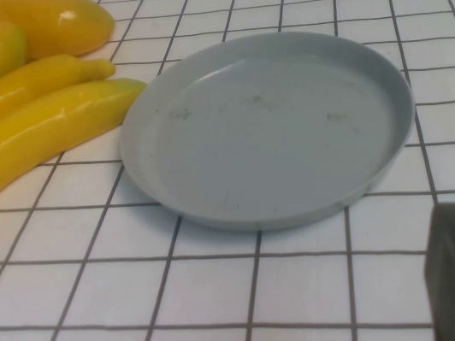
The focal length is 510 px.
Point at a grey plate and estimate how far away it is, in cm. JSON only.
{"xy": [267, 131], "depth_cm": 33.8}
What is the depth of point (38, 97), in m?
0.355
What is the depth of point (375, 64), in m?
0.357
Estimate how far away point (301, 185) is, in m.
0.300
